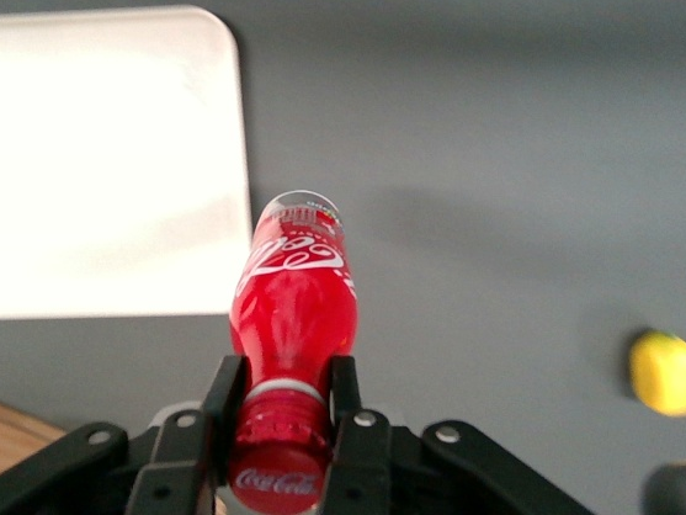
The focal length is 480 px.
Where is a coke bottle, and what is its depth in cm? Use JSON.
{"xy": [294, 293], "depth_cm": 16.3}
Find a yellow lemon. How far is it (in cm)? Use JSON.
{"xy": [664, 372], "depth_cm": 42.7}
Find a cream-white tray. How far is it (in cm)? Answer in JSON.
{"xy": [72, 158], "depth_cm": 41.2}
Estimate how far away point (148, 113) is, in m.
0.401
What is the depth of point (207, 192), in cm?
41.9
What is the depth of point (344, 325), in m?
0.163
